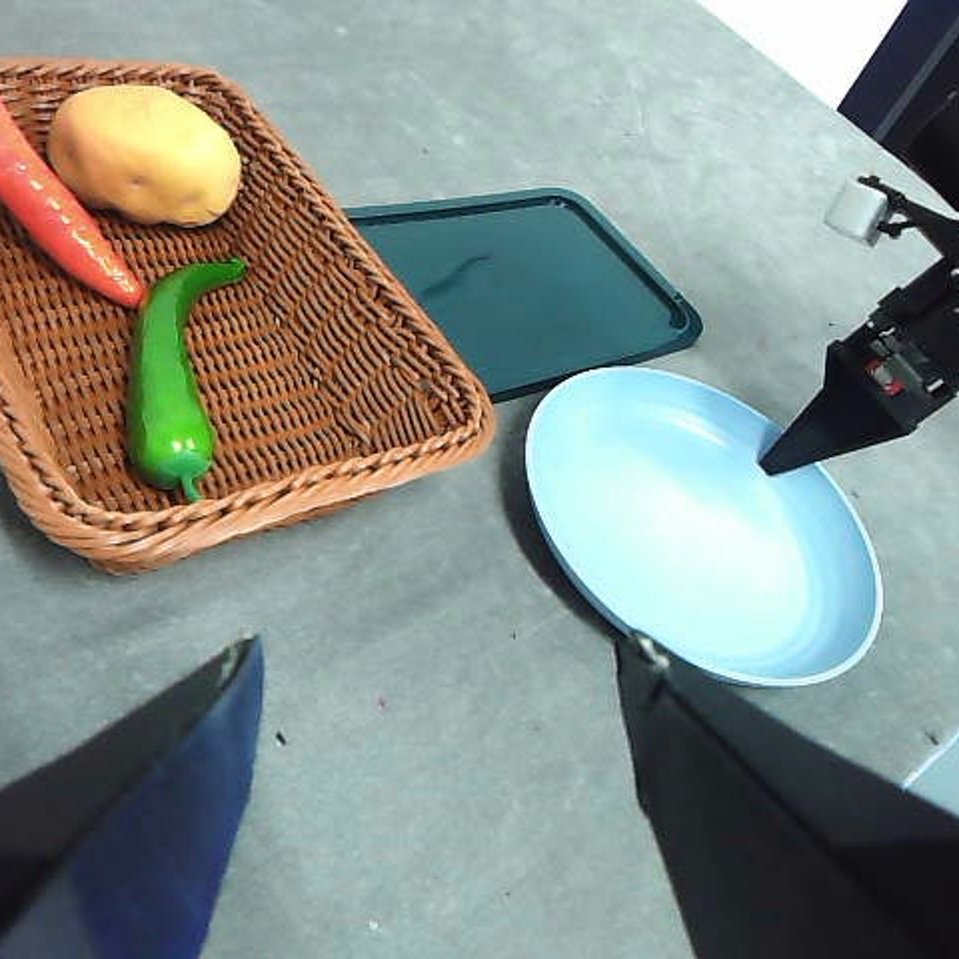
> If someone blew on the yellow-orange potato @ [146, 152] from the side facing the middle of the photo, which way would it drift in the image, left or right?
Left
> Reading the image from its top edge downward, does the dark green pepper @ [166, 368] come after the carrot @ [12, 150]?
Yes
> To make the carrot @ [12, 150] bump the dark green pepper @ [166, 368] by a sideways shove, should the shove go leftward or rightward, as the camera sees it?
Rightward
